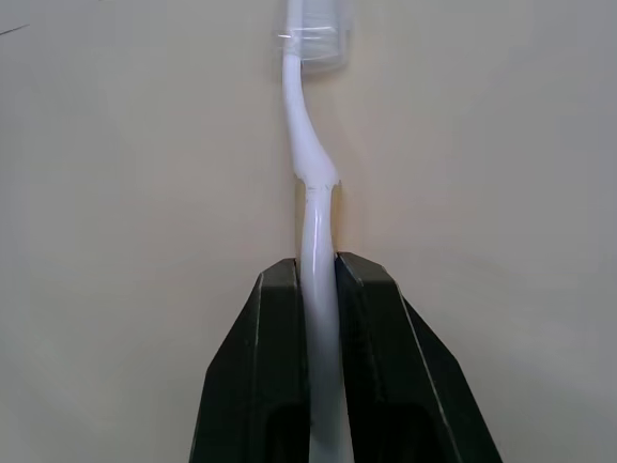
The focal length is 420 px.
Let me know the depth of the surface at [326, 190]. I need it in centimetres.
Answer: 9.7 cm
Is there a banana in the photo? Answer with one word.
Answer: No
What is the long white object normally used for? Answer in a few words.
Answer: Brushing teeth
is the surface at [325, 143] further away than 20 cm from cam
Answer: no
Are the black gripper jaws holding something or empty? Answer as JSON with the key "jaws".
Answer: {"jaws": "holding something"}
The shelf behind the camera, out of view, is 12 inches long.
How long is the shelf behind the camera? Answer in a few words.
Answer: 12 inches
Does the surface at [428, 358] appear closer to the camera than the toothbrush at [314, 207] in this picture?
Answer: yes
